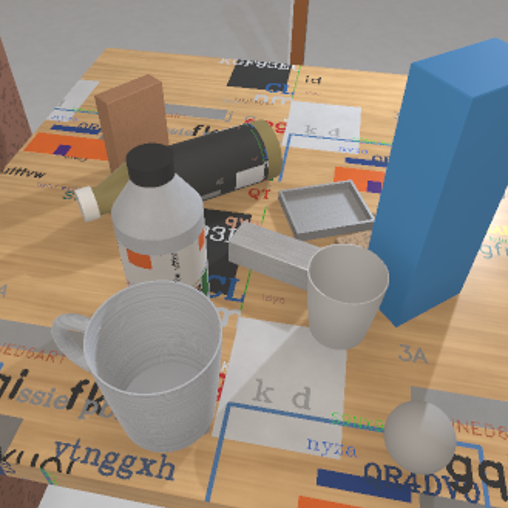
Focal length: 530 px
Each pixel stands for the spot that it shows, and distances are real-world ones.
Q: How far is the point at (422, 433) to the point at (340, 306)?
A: 0.090 meters
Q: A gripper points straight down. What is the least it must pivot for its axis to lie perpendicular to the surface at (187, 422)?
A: 85 deg
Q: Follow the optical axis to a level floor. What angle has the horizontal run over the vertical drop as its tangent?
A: 44 deg
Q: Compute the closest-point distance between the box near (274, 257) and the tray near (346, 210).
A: 0.020 meters
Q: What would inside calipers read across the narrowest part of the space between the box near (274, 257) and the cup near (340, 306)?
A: 0.007 meters
